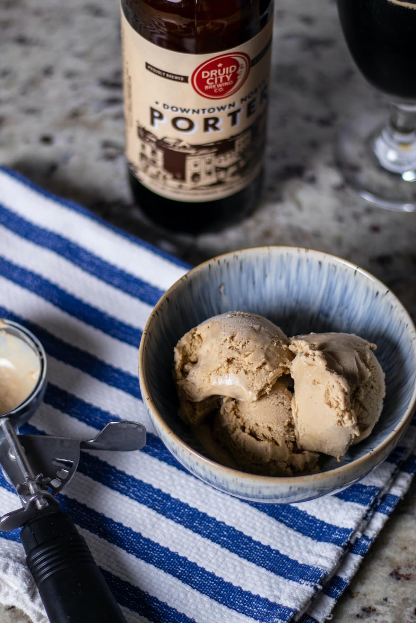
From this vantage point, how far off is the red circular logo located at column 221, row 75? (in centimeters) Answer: 48.9
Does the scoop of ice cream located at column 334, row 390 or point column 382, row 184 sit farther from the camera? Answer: point column 382, row 184
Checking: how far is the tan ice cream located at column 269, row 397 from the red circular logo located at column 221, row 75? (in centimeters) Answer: 15.2
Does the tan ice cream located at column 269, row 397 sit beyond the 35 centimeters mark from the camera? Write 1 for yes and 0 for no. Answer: 1
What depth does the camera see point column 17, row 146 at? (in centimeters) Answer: 62.6
